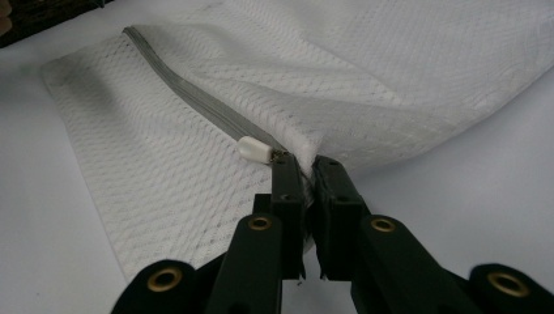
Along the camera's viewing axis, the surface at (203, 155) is 17 cm out.
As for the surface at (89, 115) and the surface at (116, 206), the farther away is the surface at (89, 115).
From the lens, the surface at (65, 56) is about 26 cm away.
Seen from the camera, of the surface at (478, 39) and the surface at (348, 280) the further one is the surface at (478, 39).
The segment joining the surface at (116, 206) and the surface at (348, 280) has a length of 14 cm.
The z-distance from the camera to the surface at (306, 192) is 9 cm.
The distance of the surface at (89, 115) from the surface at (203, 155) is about 11 cm.
